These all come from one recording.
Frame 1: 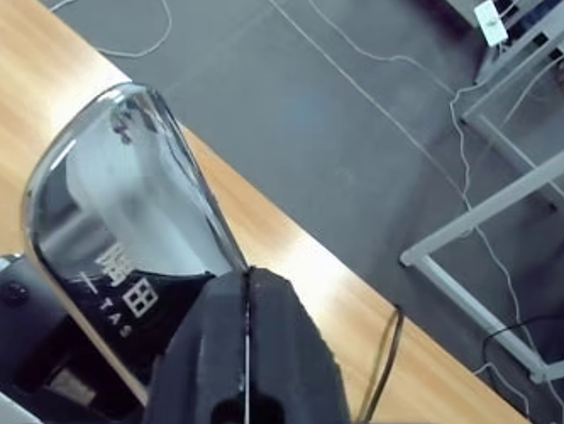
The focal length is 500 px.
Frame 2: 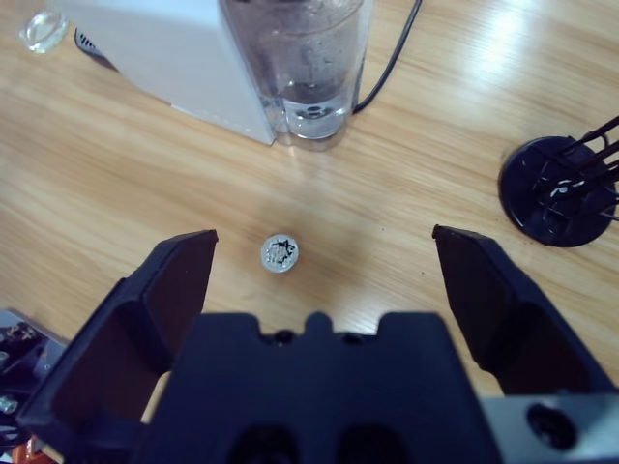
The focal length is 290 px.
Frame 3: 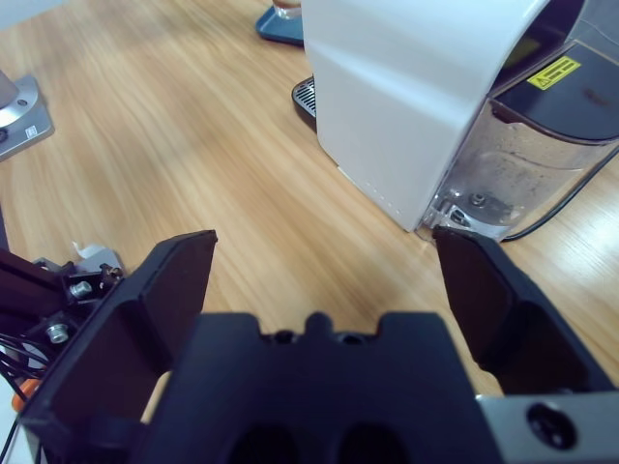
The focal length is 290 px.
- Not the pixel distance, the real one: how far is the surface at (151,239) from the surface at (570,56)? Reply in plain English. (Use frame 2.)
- Taking depth into account, the surface at (151,239) and the surface at (570,56) are 0.49 m apart.
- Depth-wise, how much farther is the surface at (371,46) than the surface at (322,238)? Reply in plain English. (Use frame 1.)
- Behind the surface at (322,238), at a greater camera distance, sits the surface at (371,46), by 0.92 m.
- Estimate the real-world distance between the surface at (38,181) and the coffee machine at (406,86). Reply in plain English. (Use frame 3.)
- The coffee machine at (406,86) lies at a distance from the surface at (38,181) of about 0.46 m.
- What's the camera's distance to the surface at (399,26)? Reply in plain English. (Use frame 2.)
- The camera is separated from the surface at (399,26) by 0.31 m.
